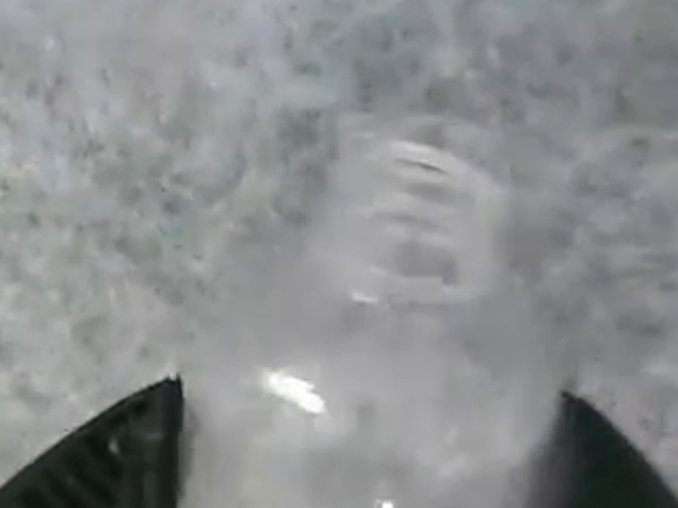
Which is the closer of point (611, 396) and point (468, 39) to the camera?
point (468, 39)

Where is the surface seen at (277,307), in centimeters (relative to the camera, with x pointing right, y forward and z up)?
(-0.8, 12.3, -0.7)

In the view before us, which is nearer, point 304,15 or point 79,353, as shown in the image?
point 304,15

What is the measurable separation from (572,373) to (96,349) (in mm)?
66

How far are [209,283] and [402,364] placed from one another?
0.03 metres

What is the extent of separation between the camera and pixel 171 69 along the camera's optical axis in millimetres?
116

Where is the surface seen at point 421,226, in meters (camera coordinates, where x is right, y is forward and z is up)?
(0.010, 0.117, 0.003)

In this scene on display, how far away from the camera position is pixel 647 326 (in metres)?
0.13

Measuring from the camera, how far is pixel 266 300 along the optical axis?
124mm

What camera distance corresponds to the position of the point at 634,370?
132 millimetres

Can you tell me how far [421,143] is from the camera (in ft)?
0.39

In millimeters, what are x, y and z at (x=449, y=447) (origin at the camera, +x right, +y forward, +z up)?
(14, 124, -25)

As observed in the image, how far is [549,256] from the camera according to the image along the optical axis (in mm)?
124

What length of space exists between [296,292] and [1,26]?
49 millimetres

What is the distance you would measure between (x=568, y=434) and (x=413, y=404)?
0.02 m

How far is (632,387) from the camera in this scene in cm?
13.3

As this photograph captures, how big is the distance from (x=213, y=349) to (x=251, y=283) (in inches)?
0.42

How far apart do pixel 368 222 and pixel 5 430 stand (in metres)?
0.07

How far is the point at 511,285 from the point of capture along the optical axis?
122 mm

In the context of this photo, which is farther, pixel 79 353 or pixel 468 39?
pixel 79 353

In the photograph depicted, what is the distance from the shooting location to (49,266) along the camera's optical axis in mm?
129
